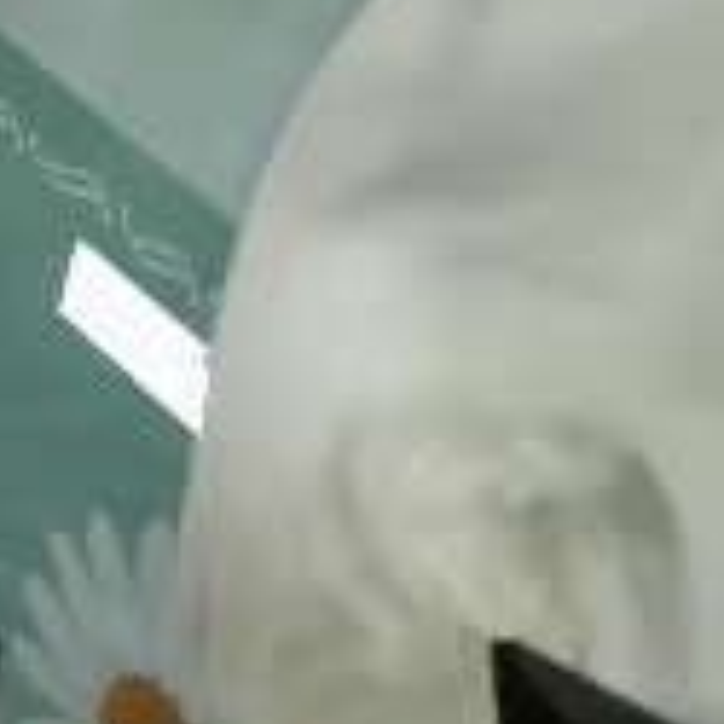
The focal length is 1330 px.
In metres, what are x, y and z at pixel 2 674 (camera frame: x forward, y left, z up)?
(0.394, 0.109, -0.096)

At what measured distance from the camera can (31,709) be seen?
0.39 m

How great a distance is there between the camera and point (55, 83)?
340 mm

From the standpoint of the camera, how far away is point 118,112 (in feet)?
1.08

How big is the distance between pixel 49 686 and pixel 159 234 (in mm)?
144

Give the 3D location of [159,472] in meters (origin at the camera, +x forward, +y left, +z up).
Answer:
(0.335, 0.052, -0.028)

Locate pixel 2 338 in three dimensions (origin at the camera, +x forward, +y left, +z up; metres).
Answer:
(0.366, 0.101, 0.007)

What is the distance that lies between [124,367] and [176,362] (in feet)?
0.07

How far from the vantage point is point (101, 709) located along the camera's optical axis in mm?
365

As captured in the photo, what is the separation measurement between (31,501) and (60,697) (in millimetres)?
59

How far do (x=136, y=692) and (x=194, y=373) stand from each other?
9.4 cm

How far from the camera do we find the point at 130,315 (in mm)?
333

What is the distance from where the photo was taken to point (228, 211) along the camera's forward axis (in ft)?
1.02

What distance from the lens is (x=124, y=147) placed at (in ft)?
1.08

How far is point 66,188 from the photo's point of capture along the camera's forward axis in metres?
0.34

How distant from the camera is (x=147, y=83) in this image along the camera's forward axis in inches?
12.58

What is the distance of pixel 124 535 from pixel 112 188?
91mm

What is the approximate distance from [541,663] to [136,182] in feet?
0.60
